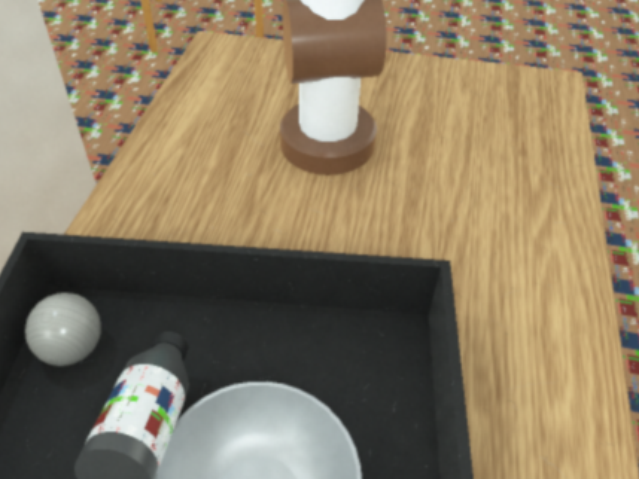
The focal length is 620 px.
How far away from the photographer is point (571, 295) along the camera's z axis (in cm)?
64.0

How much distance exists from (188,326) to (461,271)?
0.282m

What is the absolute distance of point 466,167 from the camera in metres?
0.766

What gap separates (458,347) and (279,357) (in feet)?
0.538

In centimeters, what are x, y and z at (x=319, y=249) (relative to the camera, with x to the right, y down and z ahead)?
(-0.1, 1.0, 67.1)

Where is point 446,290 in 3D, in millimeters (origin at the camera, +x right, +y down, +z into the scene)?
(107, 44, 543)

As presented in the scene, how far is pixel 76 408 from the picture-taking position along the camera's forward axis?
0.534m

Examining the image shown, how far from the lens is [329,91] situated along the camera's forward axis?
0.687m

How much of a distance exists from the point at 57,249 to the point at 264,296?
0.204 m

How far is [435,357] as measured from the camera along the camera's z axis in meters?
0.561

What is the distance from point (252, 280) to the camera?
1.945 feet

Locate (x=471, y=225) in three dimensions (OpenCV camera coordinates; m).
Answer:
(0.166, -0.016, 0.701)

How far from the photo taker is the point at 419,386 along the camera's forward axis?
56.2 cm

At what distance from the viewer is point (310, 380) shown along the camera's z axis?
0.562 m

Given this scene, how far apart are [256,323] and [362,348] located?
4.06 inches

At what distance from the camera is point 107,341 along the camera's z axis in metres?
0.581
